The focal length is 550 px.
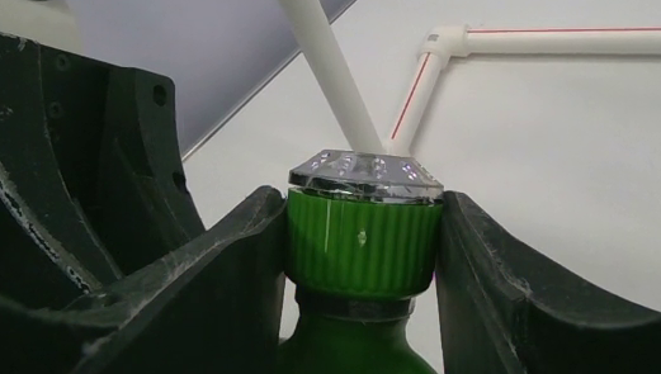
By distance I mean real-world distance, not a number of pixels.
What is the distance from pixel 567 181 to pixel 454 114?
132 mm

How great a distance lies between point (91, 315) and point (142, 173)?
121 mm

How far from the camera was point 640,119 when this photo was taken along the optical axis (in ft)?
1.44

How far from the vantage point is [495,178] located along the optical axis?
1.514 ft

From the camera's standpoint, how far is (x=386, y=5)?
67.7 cm

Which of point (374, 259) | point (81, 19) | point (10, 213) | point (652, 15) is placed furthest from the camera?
point (81, 19)

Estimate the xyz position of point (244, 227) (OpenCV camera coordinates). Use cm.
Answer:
(-1.7, 0.8, 11.5)

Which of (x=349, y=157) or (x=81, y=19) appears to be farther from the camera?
(x=81, y=19)

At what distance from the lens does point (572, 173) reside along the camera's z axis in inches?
17.14

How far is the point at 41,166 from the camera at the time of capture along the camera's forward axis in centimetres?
14.5

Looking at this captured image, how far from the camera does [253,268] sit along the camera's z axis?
0.351 feet

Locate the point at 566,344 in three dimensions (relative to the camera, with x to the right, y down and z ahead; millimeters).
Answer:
(24, 16, 55)

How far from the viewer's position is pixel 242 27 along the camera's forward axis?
2.231 ft

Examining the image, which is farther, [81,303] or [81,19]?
[81,19]

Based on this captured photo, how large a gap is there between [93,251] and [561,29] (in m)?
0.48

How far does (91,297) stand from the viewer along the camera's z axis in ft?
0.27

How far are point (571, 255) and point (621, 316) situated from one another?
1.189 feet

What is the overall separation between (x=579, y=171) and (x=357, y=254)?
37.3 centimetres

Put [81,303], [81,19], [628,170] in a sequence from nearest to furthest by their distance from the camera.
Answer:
[81,303]
[628,170]
[81,19]

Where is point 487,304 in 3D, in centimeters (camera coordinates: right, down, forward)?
(2.5, 1.9, 8.8)

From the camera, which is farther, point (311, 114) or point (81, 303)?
point (311, 114)

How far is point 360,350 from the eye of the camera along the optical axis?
4.93 inches

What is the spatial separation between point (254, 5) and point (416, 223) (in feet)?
2.03
